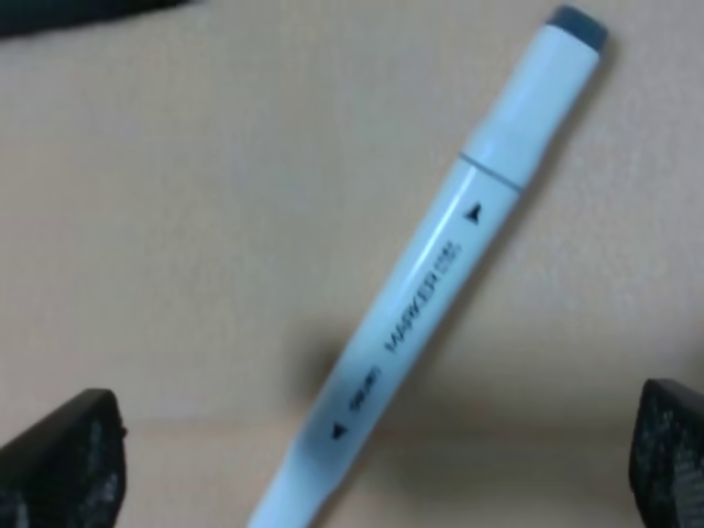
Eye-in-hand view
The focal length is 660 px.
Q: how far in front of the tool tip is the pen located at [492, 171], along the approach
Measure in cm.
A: 4.3 centimeters
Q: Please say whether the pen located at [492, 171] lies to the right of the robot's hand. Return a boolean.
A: true
